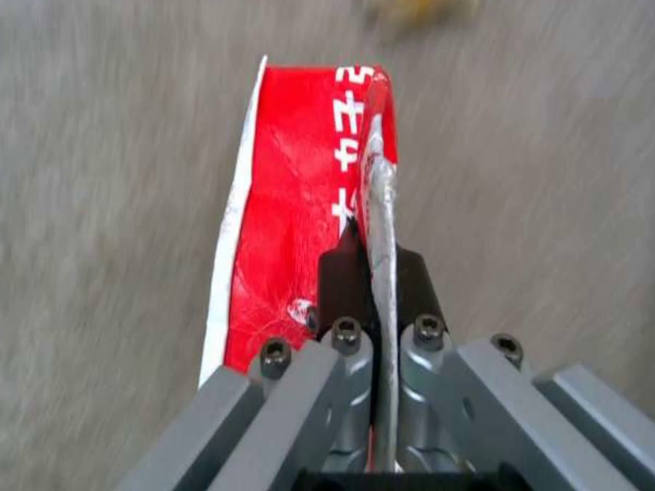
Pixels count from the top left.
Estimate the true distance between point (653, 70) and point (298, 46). Around 26.5 centimeters
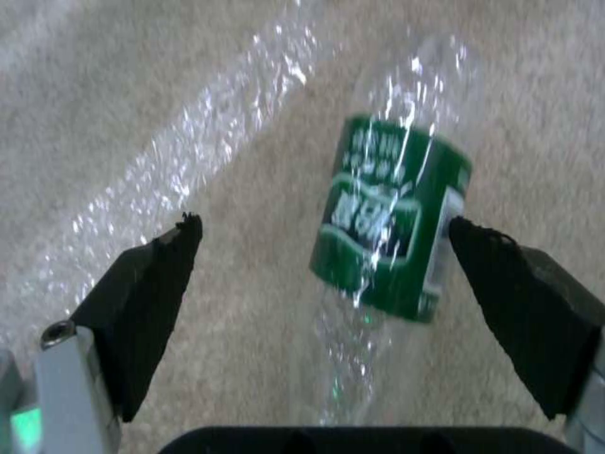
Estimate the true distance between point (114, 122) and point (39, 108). Around 6.5 centimeters
